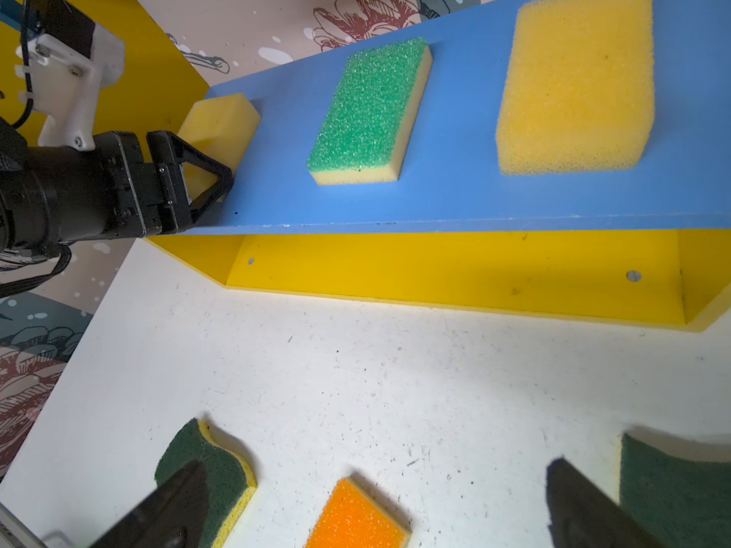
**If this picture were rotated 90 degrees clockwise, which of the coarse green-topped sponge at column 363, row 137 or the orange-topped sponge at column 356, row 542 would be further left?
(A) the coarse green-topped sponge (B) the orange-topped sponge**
B

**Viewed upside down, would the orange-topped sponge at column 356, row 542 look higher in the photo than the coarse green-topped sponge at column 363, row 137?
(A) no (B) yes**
B

